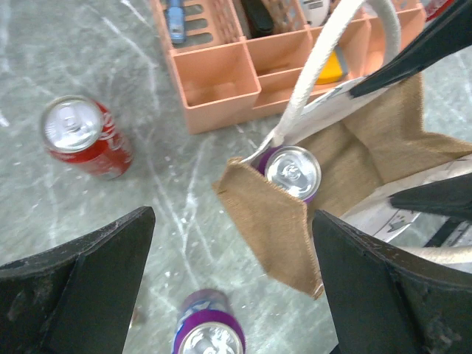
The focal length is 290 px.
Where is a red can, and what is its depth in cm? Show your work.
Position in the image: (81, 134)
Endpoints: (74, 165), (102, 104)
Apparent span = sqrt((102 - 74)**2 + (165 - 104)**2) = 67 px
Real span ~ 6.1 cm
Distance from the camera = focal length * real span / apparent span = 290 * 6.1 / 67 = 26.4 cm
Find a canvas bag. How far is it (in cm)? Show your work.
Position in the image: (377, 145)
Endpoints: (251, 248), (423, 97)
Apparent span = sqrt((423 - 251)**2 + (248 - 97)**2) = 229 px
Real span ~ 24.6 cm
Distance from the camera = focal length * real span / apparent span = 290 * 24.6 / 229 = 31.2 cm
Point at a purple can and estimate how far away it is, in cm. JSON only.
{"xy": [209, 330], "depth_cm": 24.1}
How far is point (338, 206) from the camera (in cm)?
39.2
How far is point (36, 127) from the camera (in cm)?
35.9
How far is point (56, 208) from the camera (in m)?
0.346
